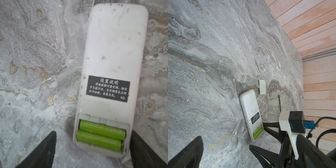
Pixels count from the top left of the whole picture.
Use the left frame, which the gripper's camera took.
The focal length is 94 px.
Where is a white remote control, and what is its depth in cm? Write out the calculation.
Position in the image: (114, 50)
Endpoints: (81, 75), (139, 82)
Span in pixels = √((139 − 81)² + (82 − 75)²) = 58 px
Real span ≈ 5.2 cm
Distance from the camera = focal length × real span ÷ span in pixels = 94 × 5.2 ÷ 58 = 8.4 cm
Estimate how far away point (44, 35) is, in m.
0.115
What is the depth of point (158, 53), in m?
0.094
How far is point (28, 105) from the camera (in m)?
0.118
